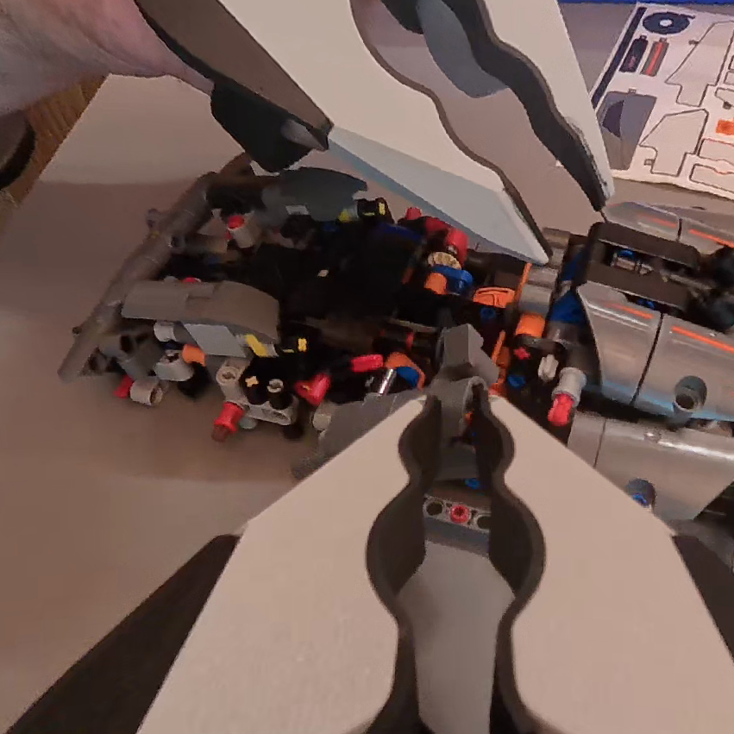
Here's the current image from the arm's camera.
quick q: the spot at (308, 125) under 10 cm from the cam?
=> No
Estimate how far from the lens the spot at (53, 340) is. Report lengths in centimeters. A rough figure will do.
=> 29
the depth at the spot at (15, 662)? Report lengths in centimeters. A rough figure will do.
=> 20
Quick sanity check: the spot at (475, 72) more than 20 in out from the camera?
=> No
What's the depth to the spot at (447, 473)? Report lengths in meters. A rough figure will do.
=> 0.19
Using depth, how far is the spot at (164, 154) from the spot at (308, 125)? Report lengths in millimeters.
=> 198
